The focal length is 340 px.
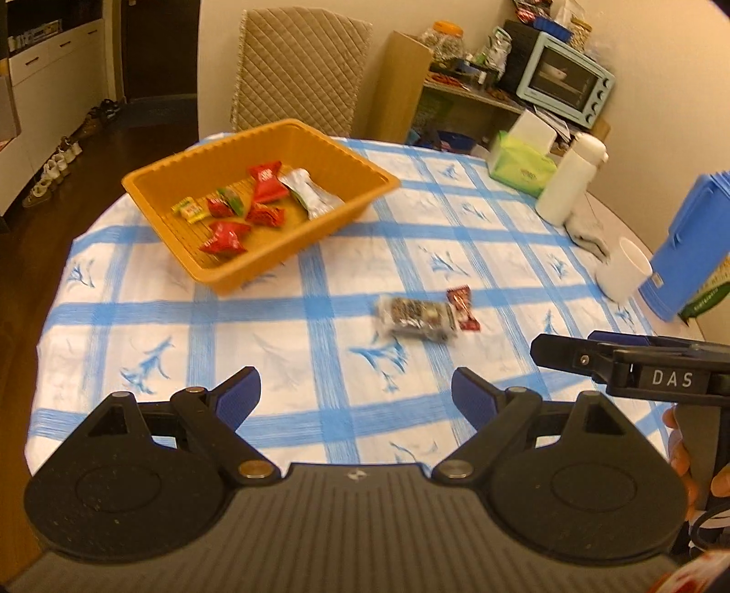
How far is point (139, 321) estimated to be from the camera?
0.283 metres

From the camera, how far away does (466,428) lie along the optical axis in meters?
0.284

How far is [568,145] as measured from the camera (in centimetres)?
117.8

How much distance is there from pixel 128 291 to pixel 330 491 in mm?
342

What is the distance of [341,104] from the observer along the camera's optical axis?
1.072 m

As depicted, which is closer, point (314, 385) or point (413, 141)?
point (314, 385)

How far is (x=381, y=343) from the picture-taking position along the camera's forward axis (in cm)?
32.6

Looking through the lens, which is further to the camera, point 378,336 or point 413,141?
point 413,141

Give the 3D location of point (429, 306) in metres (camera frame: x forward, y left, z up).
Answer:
(0.341, -0.074, -0.018)

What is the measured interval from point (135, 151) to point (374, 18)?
1684 mm

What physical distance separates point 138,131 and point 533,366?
2675mm

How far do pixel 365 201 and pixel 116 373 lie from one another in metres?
0.309

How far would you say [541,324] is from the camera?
1.275ft

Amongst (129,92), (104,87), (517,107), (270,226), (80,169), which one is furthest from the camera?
(129,92)

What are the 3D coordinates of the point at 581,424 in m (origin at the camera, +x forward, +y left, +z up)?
(0.066, -0.056, -0.034)

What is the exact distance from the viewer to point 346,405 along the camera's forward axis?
28.0 cm

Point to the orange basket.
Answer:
(228, 278)

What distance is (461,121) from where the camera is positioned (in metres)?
1.365
